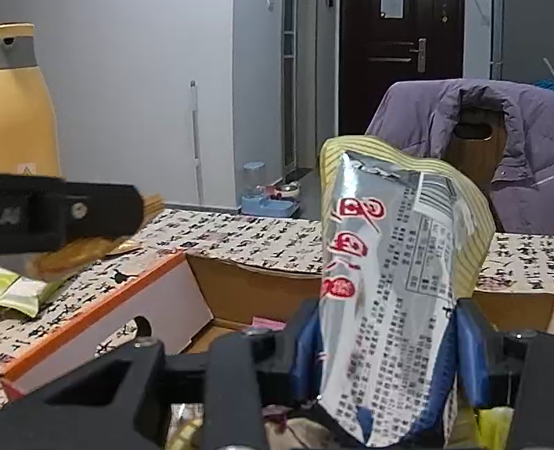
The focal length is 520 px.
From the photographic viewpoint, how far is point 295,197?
3197 mm

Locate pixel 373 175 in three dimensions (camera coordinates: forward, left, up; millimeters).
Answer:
(126, -24, 12)

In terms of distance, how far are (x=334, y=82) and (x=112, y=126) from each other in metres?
2.313

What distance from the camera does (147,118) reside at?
3.043 metres

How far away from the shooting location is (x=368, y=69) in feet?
15.091

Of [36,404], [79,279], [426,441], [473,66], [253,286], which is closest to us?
[36,404]

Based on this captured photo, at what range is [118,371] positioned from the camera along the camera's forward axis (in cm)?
8.8

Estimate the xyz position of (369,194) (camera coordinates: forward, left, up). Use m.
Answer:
(0.123, -0.022, 0.007)

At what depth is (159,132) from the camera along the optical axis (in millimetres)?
3043

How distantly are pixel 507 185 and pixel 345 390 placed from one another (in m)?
1.143

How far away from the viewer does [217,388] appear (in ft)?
0.261

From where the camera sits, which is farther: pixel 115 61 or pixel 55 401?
pixel 115 61

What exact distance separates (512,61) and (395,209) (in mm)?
3030

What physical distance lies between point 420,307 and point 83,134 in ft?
11.340

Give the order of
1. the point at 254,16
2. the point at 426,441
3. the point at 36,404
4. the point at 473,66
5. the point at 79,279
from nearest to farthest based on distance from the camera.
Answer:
the point at 36,404 → the point at 426,441 → the point at 79,279 → the point at 254,16 → the point at 473,66

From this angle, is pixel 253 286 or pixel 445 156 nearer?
pixel 253 286

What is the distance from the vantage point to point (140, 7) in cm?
285.3

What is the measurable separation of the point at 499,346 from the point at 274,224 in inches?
25.95

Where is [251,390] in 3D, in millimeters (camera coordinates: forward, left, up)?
(79, 5, -26)

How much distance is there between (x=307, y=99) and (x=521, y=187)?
313.0 cm

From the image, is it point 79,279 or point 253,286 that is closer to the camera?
point 253,286

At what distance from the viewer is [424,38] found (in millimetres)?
4348

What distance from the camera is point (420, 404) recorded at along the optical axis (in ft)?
0.329
